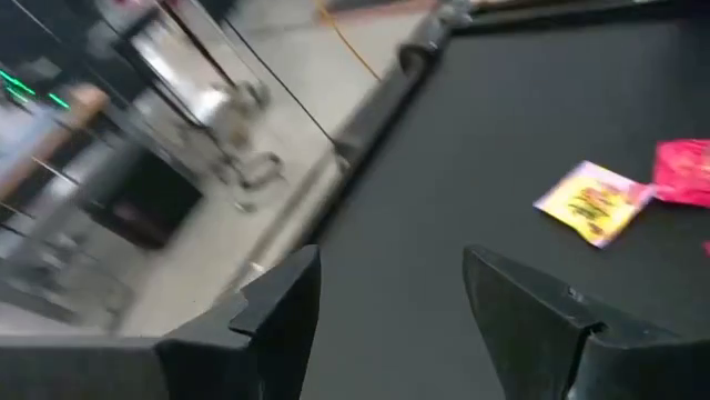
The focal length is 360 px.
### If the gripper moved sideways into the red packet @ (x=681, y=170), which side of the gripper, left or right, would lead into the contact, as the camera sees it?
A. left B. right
B

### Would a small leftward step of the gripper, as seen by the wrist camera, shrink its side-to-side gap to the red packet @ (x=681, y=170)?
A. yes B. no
B

